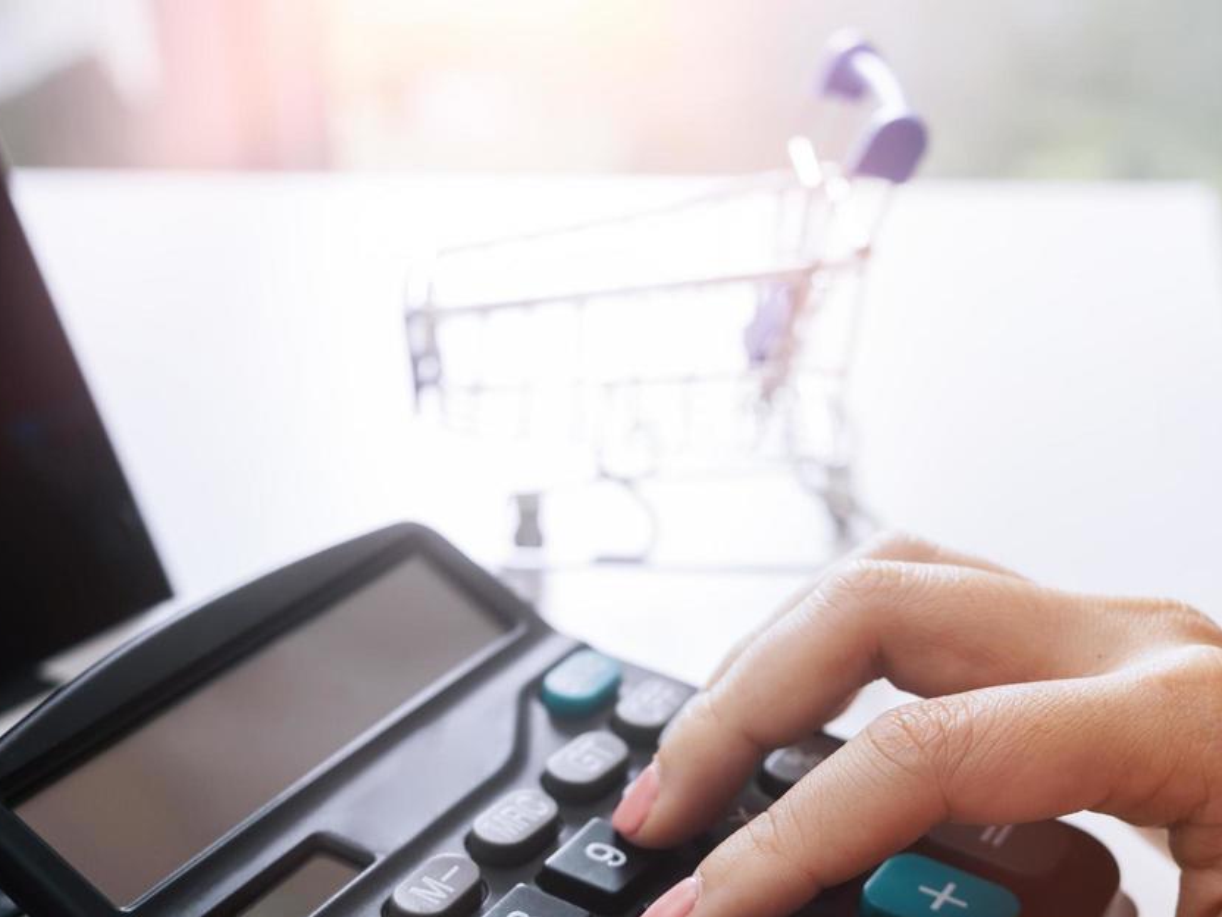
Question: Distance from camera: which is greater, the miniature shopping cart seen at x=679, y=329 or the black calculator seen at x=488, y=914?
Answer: The miniature shopping cart

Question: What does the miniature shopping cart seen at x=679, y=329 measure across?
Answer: Approx. 7.2 cm

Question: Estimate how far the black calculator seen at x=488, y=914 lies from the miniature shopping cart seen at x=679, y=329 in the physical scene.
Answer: Approx. 17.2 cm

